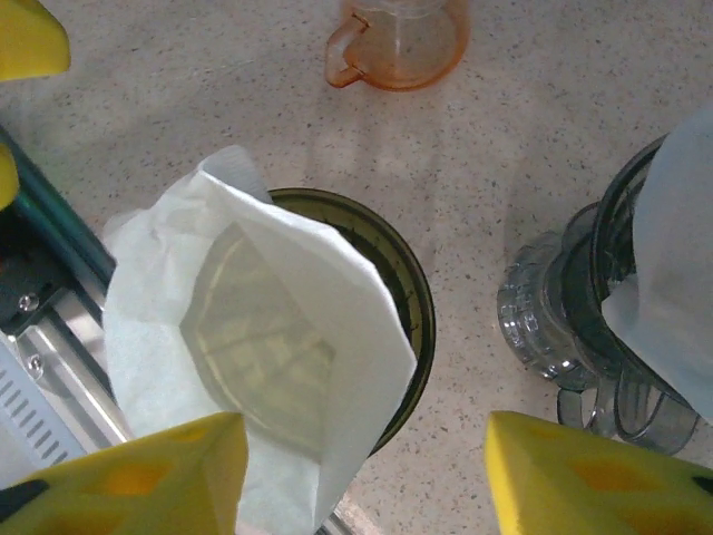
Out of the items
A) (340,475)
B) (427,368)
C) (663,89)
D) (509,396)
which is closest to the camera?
(340,475)

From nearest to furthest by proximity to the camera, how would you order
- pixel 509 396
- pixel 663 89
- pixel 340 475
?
pixel 340 475 → pixel 509 396 → pixel 663 89

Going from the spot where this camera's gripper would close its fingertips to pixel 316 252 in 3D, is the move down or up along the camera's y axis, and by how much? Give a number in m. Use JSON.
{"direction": "up", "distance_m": 0.041}

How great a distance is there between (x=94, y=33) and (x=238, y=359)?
396 millimetres

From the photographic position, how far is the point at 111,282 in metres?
0.143

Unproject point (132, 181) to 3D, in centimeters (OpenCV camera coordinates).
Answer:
(-19.3, -7.8, 37.0)

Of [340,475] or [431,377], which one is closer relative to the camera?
[340,475]

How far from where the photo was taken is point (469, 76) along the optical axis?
1.147 feet

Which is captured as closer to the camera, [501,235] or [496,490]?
[496,490]

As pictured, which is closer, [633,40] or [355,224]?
[355,224]

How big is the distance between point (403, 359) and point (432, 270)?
0.211 m

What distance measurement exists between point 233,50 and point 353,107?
123 millimetres

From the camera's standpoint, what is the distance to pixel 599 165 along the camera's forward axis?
326 mm

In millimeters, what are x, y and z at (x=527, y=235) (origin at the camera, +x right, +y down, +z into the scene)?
(126, -27, 324)

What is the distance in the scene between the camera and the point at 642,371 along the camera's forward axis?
0.141 m

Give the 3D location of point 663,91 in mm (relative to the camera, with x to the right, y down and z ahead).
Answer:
(233, -137, 329)

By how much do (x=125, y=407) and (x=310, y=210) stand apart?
0.300 ft

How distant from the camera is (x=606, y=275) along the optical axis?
0.489 ft

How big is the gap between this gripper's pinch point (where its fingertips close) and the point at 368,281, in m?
0.047

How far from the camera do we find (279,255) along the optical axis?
0.163 meters

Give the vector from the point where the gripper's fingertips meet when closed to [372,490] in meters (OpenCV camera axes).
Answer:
(0.009, 0.120, 0.214)

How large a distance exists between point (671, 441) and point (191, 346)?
172 millimetres

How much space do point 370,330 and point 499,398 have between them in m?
0.201

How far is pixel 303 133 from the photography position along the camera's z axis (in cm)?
35.9

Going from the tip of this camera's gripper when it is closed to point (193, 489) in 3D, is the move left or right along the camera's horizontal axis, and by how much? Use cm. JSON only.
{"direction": "left", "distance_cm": 2.7}

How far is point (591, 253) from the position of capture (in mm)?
152

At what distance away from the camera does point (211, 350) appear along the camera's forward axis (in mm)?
165
